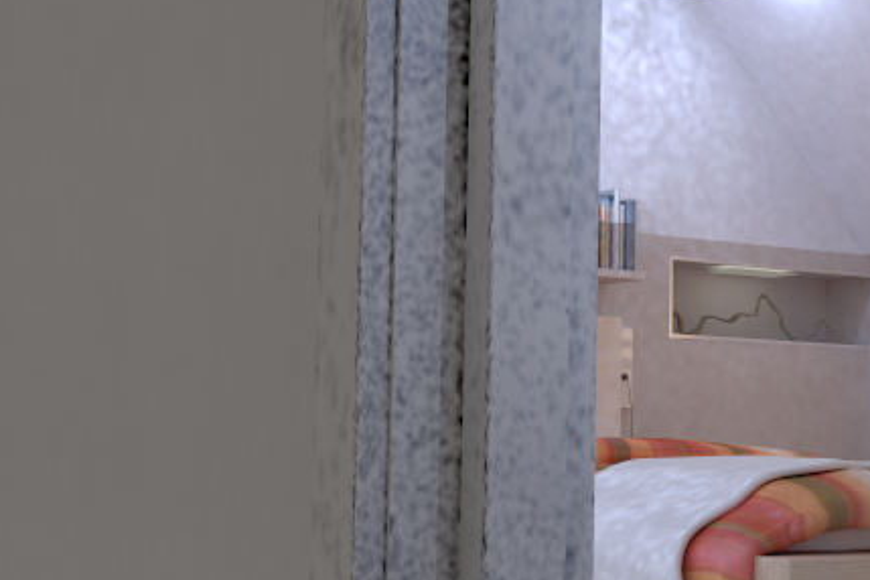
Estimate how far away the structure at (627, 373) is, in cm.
641.4
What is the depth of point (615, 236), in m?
6.199
